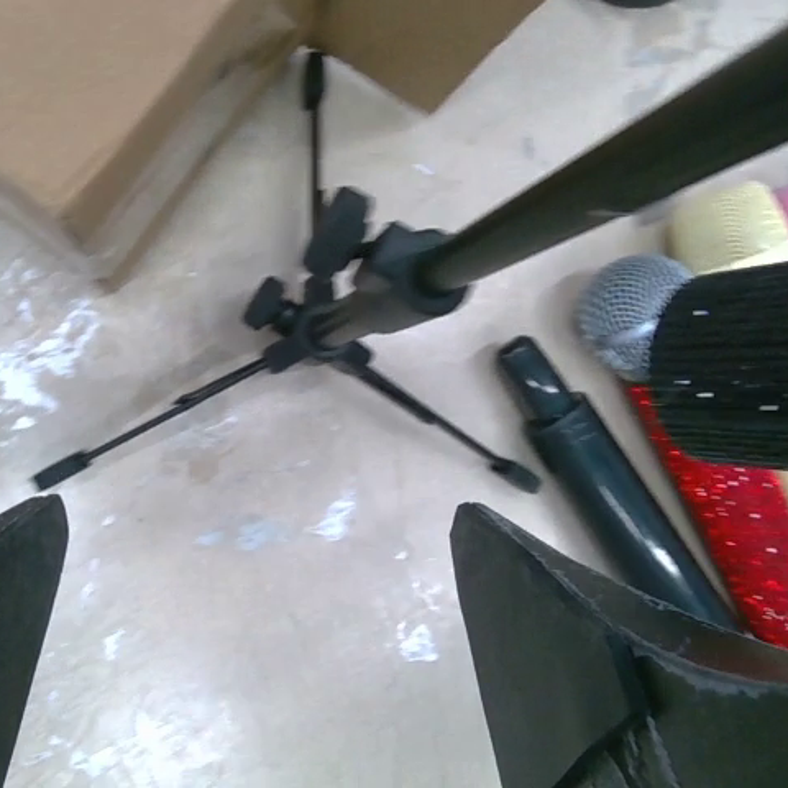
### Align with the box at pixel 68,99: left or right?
The box? left.

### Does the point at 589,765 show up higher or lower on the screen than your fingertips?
In the image, the point at 589,765 appears lower than the fingertips.

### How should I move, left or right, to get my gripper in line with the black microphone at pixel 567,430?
It's right for the black microphone at pixel 567,430.

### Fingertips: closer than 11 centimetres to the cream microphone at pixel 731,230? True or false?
false

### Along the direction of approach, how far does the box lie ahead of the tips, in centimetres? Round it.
Around 8 centimetres forward.

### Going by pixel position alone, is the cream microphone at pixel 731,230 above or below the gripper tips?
In the picture, the cream microphone at pixel 731,230 is above the gripper tips.

